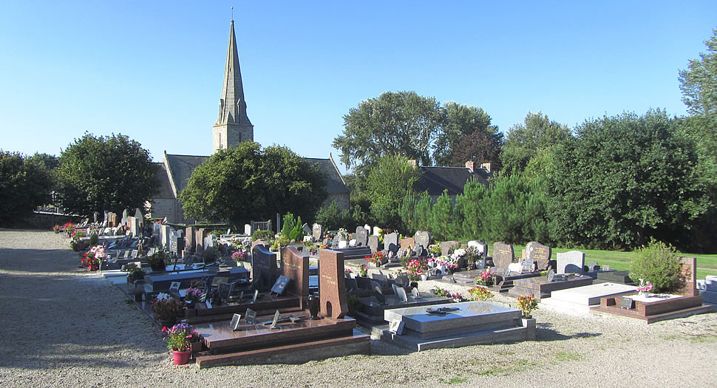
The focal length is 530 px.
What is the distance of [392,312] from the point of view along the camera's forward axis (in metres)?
9.30

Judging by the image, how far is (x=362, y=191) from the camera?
192ft

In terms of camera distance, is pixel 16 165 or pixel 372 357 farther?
pixel 16 165

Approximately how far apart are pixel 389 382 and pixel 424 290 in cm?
791

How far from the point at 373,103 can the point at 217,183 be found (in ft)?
112

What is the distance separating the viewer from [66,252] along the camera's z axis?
22.7m

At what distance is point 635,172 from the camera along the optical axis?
2425 centimetres

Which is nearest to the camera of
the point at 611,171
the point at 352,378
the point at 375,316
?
the point at 352,378

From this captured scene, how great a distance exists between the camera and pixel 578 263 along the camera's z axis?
14984 millimetres

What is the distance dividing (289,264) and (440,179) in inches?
1729

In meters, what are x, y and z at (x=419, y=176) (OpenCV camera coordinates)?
(5.60, -1.63, 48.47)

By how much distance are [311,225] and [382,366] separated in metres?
29.6

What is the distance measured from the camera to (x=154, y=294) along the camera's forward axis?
12086mm

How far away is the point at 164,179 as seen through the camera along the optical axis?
51.2 meters

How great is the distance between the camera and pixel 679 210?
24203mm

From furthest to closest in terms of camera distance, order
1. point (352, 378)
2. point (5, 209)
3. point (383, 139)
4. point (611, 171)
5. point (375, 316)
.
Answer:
point (383, 139), point (5, 209), point (611, 171), point (375, 316), point (352, 378)

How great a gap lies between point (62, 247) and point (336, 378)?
74.1 feet

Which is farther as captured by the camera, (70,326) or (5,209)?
(5,209)

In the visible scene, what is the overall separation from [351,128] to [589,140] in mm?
40215

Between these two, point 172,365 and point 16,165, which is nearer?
point 172,365

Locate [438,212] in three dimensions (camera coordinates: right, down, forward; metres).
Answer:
(4.85, 1.12, 31.92)

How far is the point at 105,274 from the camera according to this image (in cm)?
1627

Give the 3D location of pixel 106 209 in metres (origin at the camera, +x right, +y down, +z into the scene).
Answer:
(-18.63, 1.15, 38.94)
